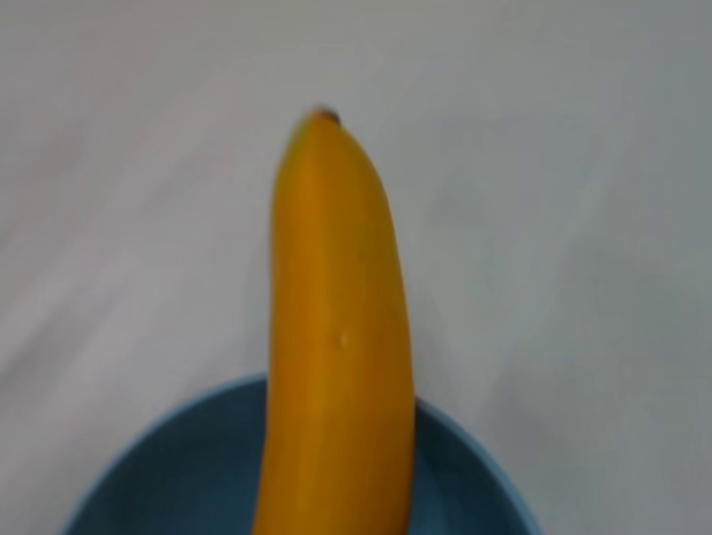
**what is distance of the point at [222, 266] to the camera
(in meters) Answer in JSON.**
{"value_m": 0.324}

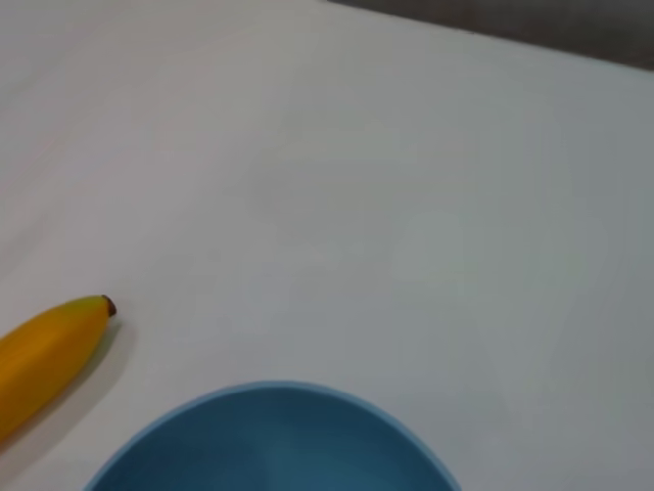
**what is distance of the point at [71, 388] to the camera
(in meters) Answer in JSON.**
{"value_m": 0.308}

